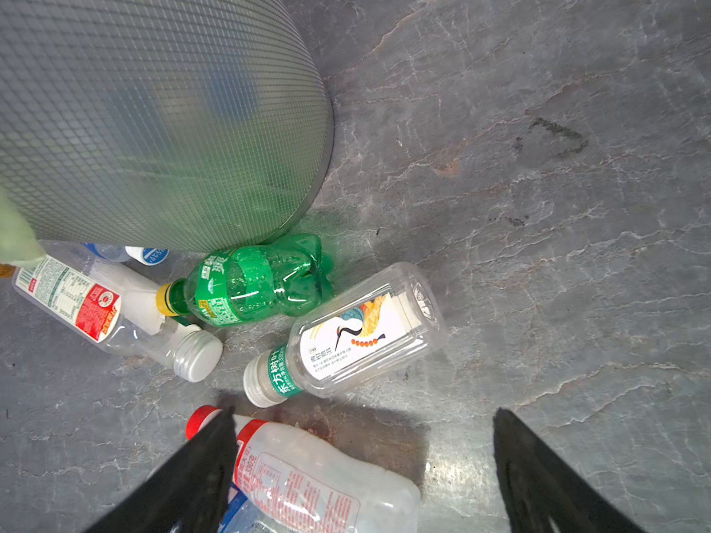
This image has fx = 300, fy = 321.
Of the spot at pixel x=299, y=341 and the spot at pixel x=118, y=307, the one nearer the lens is the spot at pixel x=299, y=341.
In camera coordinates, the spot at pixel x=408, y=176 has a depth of 10.1 inches.
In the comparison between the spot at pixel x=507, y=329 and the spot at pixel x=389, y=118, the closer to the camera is the spot at pixel x=507, y=329.
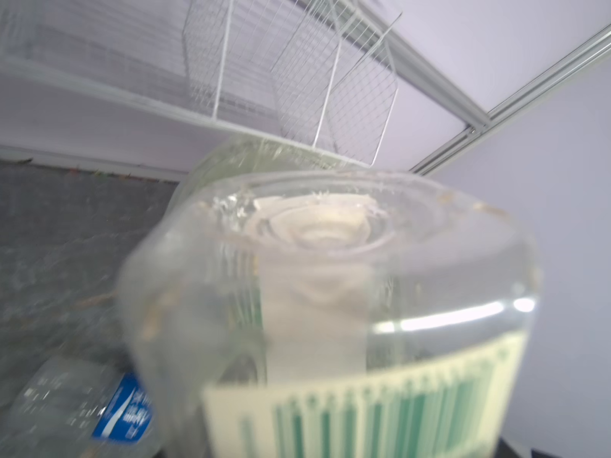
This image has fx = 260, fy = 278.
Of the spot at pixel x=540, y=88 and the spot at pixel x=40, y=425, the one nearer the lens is the spot at pixel x=40, y=425.
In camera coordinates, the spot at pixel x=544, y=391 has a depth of 20.6 inches.
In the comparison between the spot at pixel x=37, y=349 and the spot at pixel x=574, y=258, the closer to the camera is the spot at pixel x=37, y=349.
